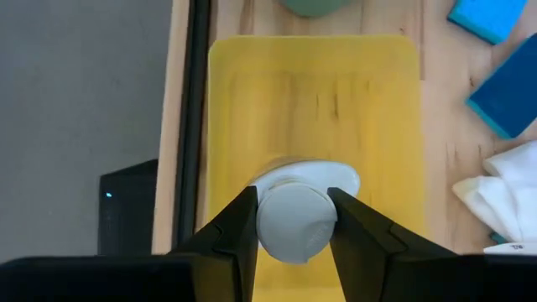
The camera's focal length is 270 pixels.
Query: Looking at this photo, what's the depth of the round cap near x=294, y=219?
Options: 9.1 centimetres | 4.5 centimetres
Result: 9.1 centimetres
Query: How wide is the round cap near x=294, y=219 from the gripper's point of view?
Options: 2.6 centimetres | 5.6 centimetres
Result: 2.6 centimetres
